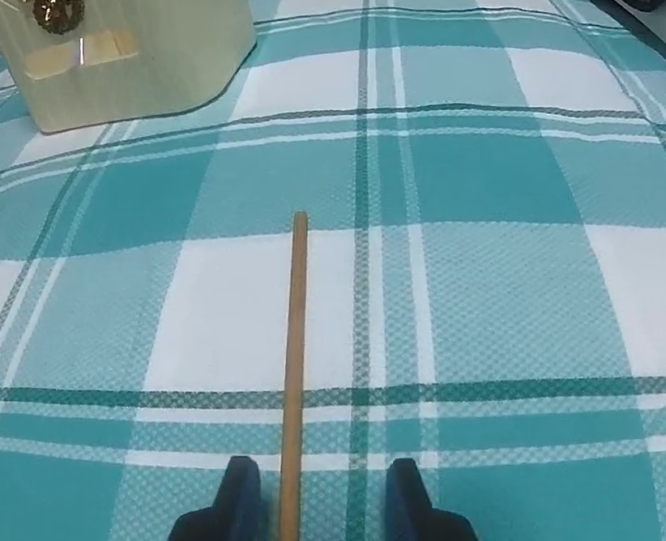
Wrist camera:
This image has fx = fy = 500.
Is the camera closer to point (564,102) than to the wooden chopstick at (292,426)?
No
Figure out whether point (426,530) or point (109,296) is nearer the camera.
Point (426,530).
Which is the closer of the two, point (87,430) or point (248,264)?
The closer one is point (87,430).
